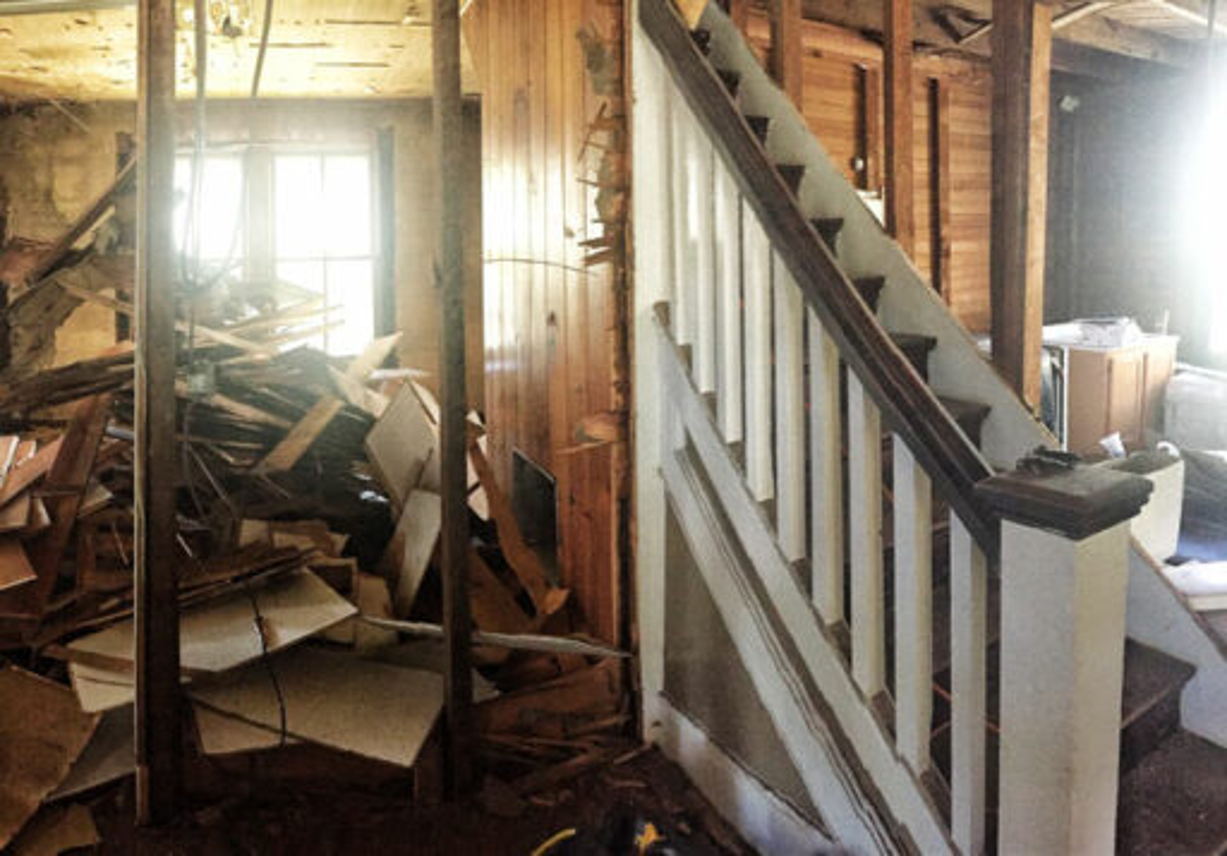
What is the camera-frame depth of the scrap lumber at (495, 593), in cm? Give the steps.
Opposite edges: (471, 548), (525, 632)
True size across the line of sight ≈ 35.9 cm
Apparent size = √((525 − 471)² + (632 − 548)²) = 100 px
Focal length ≈ 870 px
Distance from the camera = focal length × true size / apparent size = 870 × 35.9 / 100 = 312.3 cm
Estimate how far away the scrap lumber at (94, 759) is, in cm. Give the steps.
Opposite edges: (131, 703), (72, 797)
True size across the line of sight ≈ 32.1 cm
Apparent size = √((131 − 72)² + (797 − 703)²) = 111 px
Distance from the camera = focal length × true size / apparent size = 870 × 32.1 / 111 = 251.6 cm
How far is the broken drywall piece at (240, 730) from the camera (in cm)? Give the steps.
Opposite edges: (194, 721), (299, 740)
True size across the line of sight ≈ 29.3 cm
Apparent size = √((299 − 194)² + (740 − 721)²) = 107 px
Distance from the camera = focal length × true size / apparent size = 870 × 29.3 / 107 = 238.2 cm
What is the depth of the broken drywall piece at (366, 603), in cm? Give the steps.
Opposite edges: (360, 571), (360, 650)
True size across the line of sight ≈ 27.1 cm
Apparent size = 650 − 571 = 79 px
Distance from the camera = focal length × true size / apparent size = 870 × 27.1 / 79 = 298.4 cm
